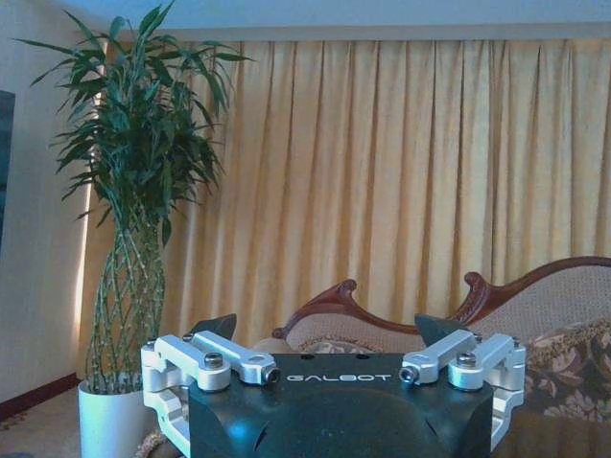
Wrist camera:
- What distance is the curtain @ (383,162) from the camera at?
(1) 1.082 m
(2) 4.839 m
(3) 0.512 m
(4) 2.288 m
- 4
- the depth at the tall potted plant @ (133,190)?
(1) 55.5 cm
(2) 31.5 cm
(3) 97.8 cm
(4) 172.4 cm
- 4
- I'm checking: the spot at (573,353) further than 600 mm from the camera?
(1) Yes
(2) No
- 1
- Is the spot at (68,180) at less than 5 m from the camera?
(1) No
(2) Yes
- 2
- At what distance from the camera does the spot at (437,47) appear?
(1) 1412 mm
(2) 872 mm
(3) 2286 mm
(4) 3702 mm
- 3
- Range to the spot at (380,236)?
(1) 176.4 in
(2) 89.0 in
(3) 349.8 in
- 2
